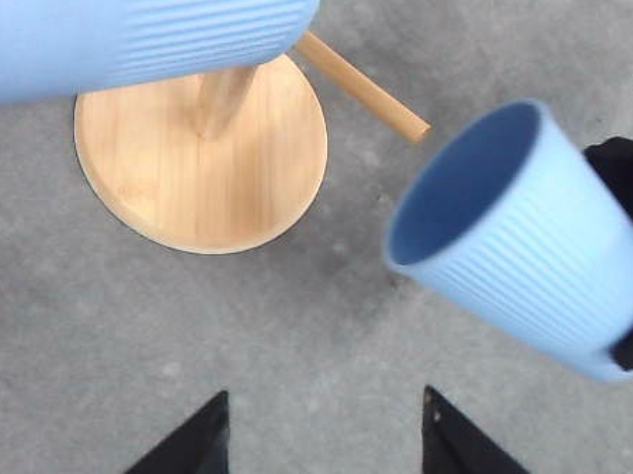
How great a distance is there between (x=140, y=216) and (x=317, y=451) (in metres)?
0.173

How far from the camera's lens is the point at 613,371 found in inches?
10.44

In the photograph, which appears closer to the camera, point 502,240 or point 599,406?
point 502,240

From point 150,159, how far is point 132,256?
5.9cm

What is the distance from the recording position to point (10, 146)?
38.1 cm

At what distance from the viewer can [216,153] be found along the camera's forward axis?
1.318 feet

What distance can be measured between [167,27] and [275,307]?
0.257 metres

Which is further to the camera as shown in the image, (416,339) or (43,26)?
(416,339)

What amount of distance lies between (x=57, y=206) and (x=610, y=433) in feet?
1.259

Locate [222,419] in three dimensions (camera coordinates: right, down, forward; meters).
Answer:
(-0.017, 0.032, 0.114)

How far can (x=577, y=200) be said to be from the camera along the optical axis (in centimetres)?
22.6

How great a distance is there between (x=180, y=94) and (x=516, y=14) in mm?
279

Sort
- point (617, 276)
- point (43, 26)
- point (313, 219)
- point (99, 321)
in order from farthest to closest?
point (313, 219), point (99, 321), point (617, 276), point (43, 26)

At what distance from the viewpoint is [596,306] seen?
0.237 meters

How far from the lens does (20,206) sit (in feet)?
1.224

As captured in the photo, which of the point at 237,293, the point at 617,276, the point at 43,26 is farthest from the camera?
the point at 237,293

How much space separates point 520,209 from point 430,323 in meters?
0.219

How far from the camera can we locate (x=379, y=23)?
1.565 feet

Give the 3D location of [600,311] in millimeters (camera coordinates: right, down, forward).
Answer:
(106, 28, 239)

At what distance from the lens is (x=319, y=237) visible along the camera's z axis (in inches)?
16.45

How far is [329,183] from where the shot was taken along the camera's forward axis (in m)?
0.431

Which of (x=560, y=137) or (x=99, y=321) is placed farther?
(x=99, y=321)

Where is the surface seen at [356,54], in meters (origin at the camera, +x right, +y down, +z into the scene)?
(0.028, -0.129, 0.464)
